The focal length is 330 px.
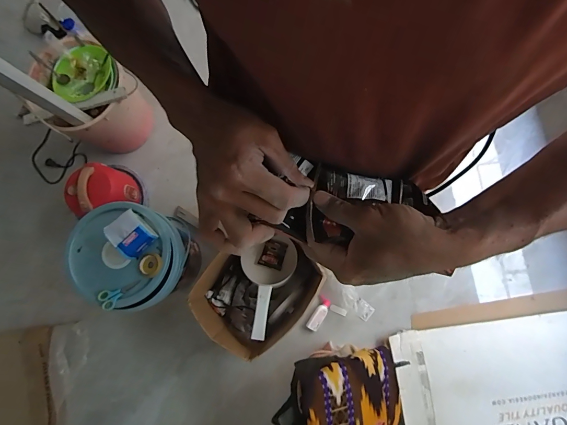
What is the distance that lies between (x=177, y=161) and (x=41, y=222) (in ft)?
1.801

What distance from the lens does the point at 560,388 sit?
116.7 cm

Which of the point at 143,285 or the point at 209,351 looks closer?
the point at 143,285

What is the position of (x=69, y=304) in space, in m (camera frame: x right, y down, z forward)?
(-0.829, 0.356, 1.268)

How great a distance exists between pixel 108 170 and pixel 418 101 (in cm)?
121.7

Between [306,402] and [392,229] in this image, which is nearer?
[392,229]

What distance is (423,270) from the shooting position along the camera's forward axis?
0.910 ft

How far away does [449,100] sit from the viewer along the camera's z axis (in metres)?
0.229

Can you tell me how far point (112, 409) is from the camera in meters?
1.222

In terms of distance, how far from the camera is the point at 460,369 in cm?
118.5

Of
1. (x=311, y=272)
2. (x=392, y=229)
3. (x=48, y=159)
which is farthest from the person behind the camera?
(x=48, y=159)

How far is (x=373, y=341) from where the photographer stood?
4.060 ft

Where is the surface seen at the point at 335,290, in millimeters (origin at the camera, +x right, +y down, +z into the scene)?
(197, 292, 1228)

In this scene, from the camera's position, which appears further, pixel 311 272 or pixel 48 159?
pixel 48 159

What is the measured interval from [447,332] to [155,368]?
1.112 m

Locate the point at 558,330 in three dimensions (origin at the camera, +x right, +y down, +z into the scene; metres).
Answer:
(0.992, 0.426, 1.177)

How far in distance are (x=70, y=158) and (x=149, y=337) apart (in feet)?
2.642

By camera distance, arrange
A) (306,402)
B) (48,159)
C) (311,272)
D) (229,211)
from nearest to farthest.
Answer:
(229,211)
(306,402)
(311,272)
(48,159)

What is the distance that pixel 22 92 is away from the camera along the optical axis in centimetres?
87.4

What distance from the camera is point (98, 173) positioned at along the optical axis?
1.176 m

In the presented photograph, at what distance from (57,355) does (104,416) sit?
286mm

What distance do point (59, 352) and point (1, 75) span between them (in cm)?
94.2

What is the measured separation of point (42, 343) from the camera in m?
1.244
